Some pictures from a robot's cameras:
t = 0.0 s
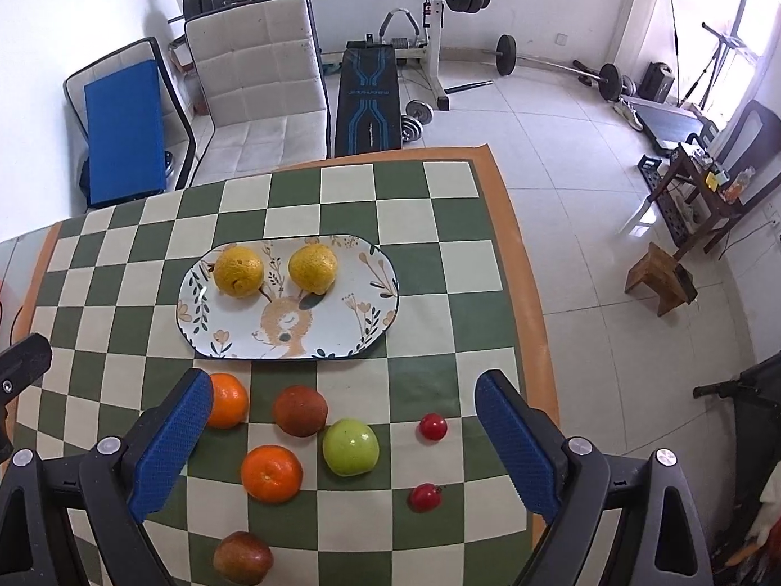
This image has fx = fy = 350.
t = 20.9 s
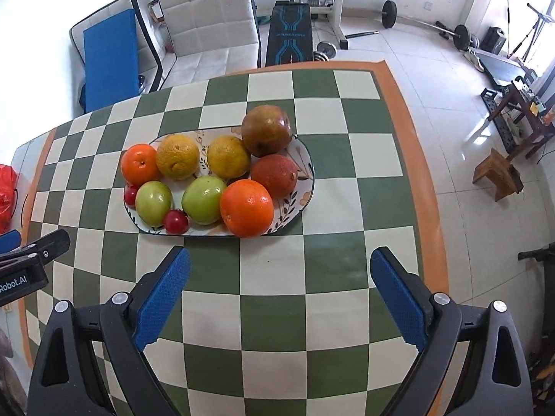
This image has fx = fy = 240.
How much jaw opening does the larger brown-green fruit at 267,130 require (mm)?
60
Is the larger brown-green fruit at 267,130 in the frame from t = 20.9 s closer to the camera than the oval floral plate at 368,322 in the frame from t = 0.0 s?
yes
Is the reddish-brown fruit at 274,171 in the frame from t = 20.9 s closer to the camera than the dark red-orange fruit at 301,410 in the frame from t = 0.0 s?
yes
